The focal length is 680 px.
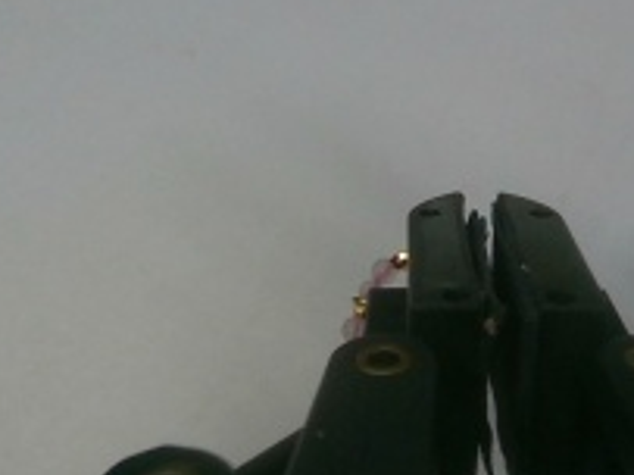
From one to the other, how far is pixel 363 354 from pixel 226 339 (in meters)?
0.118

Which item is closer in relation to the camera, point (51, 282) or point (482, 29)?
point (51, 282)

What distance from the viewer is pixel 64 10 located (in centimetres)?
26.3

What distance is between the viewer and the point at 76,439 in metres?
0.182

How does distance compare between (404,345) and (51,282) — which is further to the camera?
(51,282)

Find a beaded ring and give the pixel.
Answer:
(376, 292)

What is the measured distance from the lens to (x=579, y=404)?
0.074m

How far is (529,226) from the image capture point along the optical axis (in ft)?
0.302

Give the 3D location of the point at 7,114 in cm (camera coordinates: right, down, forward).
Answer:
(-10.2, -4.2, 24.1)

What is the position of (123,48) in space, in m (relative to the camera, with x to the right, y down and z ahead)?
(-0.067, -0.067, 0.249)

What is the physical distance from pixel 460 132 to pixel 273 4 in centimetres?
8.9

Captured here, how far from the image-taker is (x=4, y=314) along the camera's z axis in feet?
0.667

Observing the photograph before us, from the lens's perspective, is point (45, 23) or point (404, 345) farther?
point (45, 23)

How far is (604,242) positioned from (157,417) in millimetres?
129

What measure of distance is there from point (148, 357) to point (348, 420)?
13.4cm

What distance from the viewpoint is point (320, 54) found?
9.19 inches

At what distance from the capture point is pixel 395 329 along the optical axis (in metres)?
0.085

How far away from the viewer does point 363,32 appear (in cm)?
23.5
